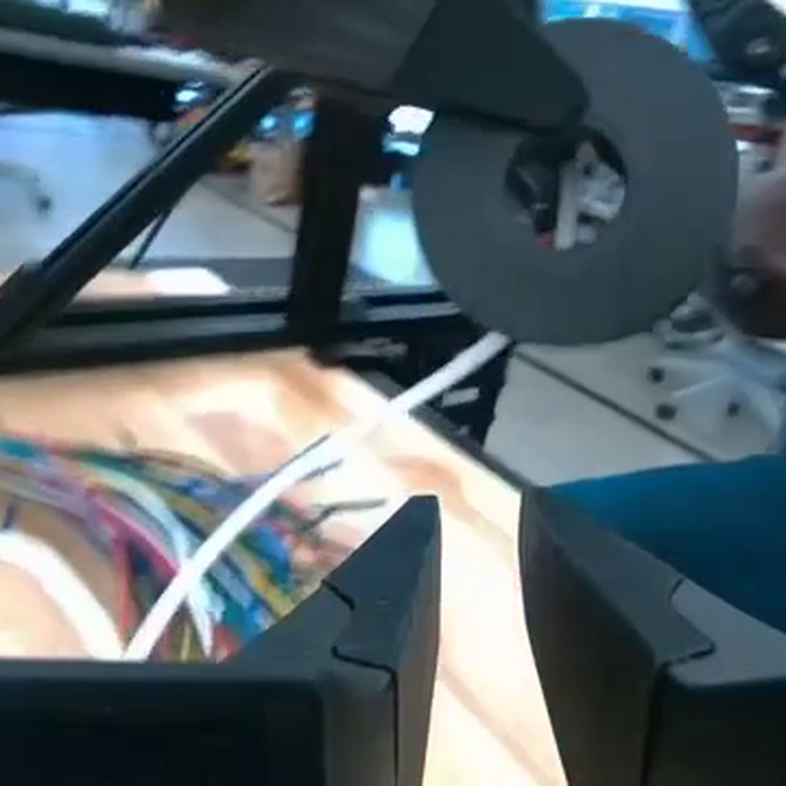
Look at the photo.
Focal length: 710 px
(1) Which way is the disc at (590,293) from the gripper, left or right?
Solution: Right
